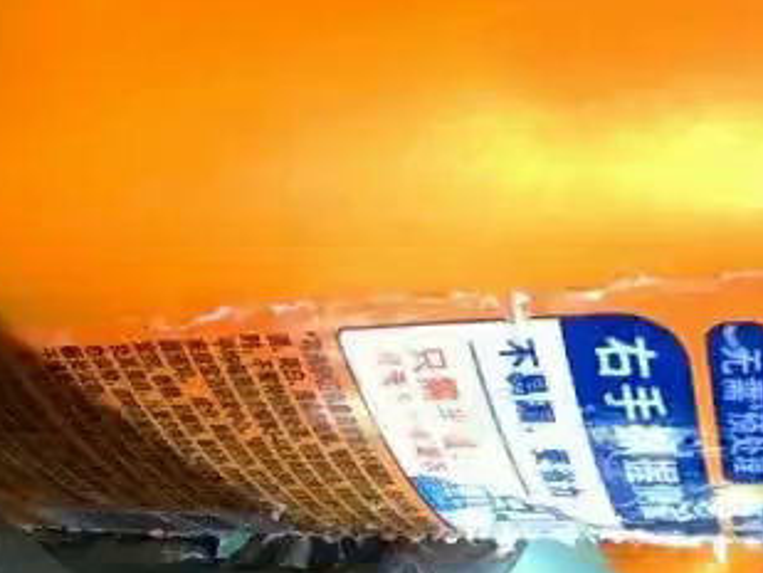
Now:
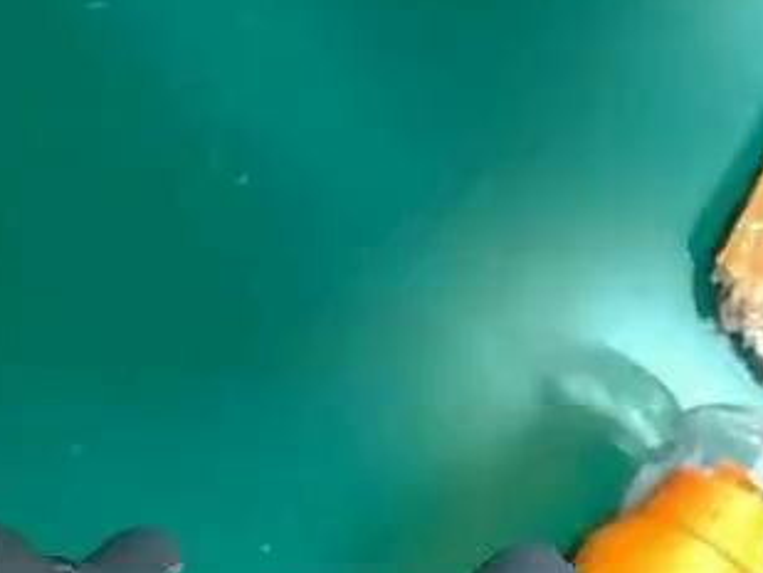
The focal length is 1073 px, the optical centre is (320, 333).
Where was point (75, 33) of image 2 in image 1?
out of view
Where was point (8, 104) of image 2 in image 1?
out of view
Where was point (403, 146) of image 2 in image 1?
out of view
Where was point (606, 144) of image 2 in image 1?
out of view
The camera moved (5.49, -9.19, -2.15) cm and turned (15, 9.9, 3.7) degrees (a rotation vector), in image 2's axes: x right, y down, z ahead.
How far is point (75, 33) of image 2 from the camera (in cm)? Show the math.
In image 1: out of view, so can't triangulate
Depth by eye: about 21.2 cm
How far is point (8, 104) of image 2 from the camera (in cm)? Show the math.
In image 1: out of view, so can't triangulate
Depth by eye: about 20.7 cm
